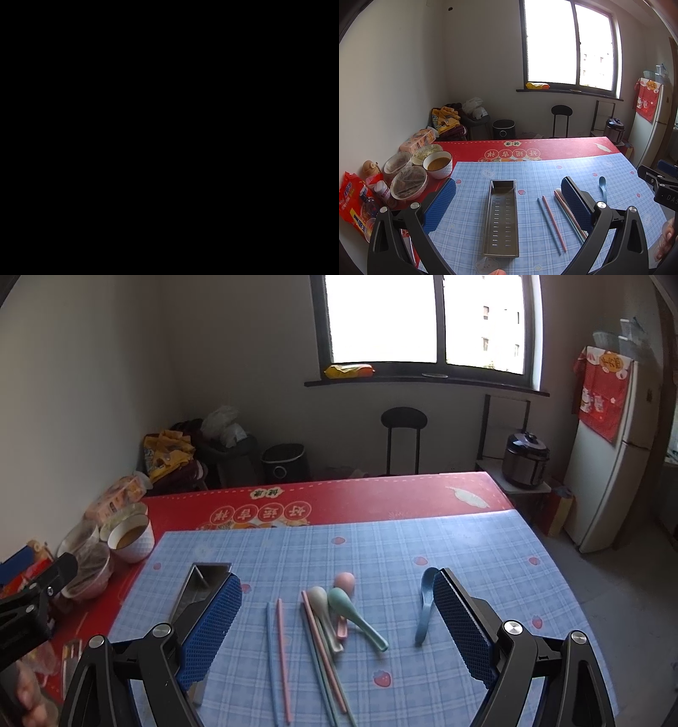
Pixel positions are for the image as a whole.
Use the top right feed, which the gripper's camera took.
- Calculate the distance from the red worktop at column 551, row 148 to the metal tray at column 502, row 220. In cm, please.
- 47.9 cm
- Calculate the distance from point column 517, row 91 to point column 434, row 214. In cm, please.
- 137.6 cm
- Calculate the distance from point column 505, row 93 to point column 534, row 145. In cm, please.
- 82.5 cm
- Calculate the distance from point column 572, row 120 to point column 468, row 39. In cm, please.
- 154.0 cm
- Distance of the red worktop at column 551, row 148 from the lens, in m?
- 0.702 m
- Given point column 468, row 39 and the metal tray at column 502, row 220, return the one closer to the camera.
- The metal tray at column 502, row 220
